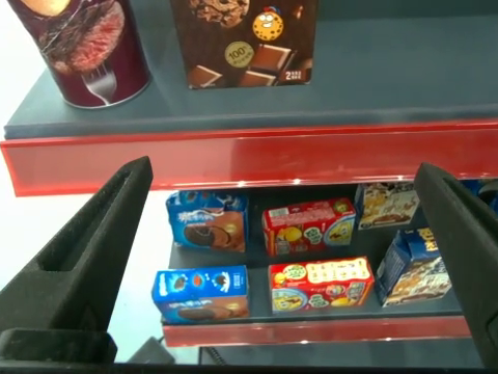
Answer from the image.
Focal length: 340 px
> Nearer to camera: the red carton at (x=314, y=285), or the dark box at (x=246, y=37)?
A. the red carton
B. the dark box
B. the dark box
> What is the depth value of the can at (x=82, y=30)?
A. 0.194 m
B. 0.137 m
A. 0.194 m
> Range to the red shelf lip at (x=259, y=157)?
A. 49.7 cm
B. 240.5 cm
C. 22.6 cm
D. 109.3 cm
C. 22.6 cm
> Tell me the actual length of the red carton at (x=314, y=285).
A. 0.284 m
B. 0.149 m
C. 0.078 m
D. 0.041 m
B. 0.149 m
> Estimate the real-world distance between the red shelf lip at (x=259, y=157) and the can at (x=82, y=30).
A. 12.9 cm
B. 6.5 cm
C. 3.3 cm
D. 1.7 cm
A. 12.9 cm
